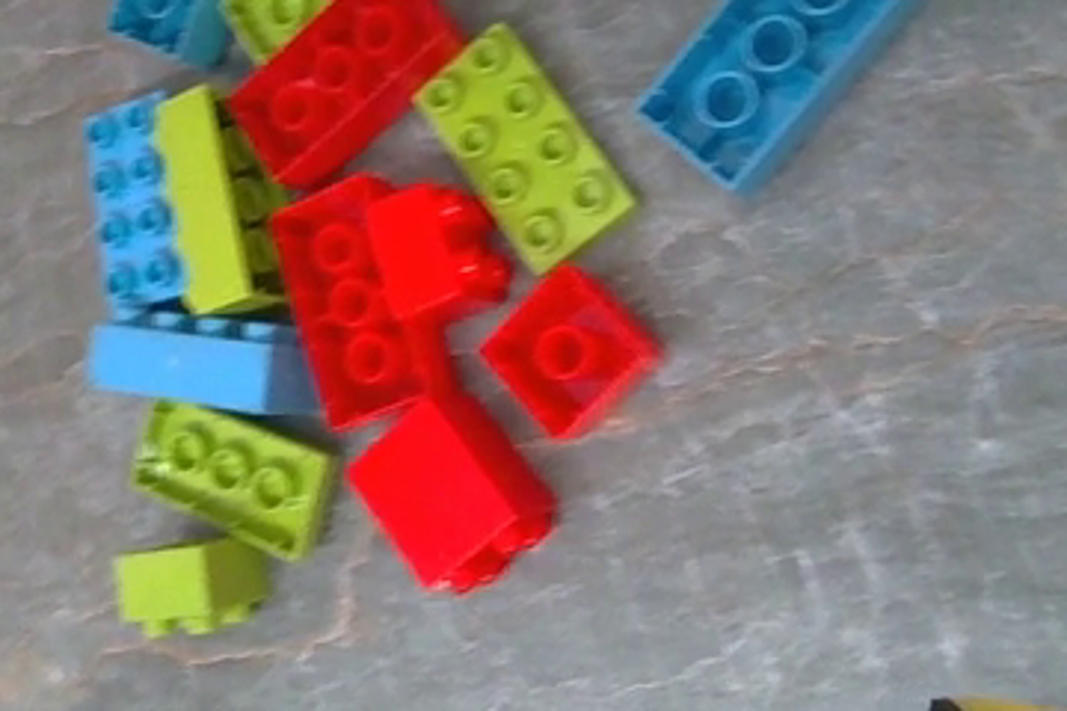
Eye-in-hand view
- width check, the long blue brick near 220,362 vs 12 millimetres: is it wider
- Yep.
